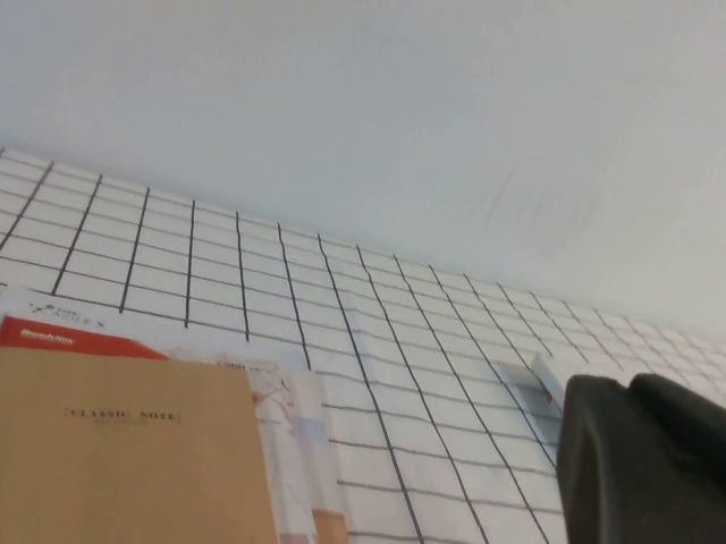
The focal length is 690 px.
Estimate, in the real 3D scene, the distance from pixel [182, 330] to the tan notebook at [125, 453]. [centimetres] 18.5
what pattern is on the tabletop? It has a grid of dark lines on a white background.
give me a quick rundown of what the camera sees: A tan notebook lies at the lower left on a white surface with a dark grid, with red and pale printed items behind it. A dark, blurry shape sticks in at the lower right, with a small whitish object just beyond it. The background is a plain pale wall.
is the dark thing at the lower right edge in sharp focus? No, it's blurry.
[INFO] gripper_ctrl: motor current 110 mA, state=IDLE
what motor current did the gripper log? 110 mA
